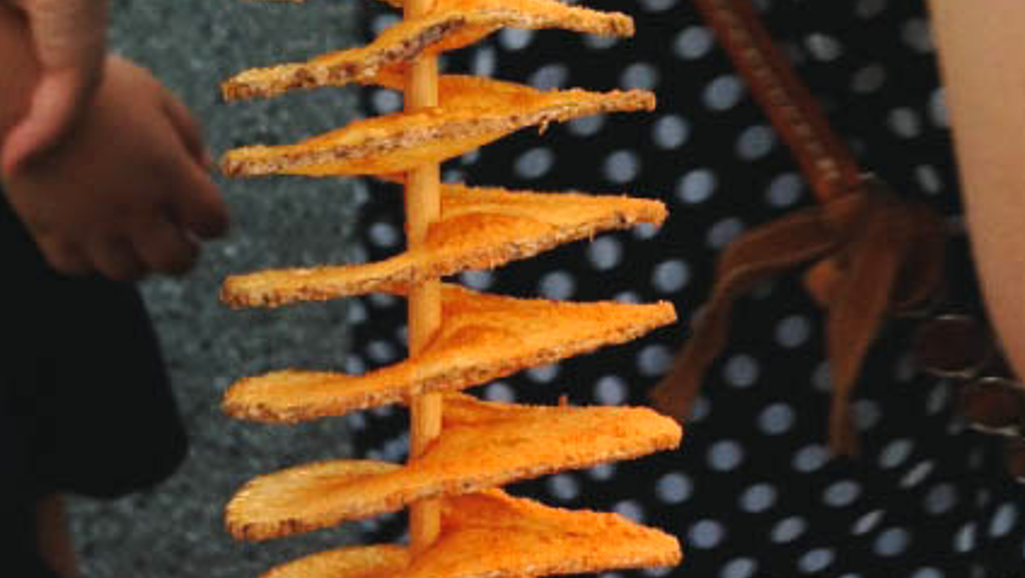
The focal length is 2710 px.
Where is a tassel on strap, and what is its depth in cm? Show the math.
Position in the image: (835, 276)
Endpoints: (651, 397), (936, 214)
Size in the image = √((936 − 651)² + (397 − 214)²) = 339 px
True size ≈ 8.5 cm
Depth = focal length × true size / size in the image = 2710 × 8.5 / 339 = 67.9 cm
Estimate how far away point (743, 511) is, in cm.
73.9
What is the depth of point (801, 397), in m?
0.72
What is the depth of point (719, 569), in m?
0.75
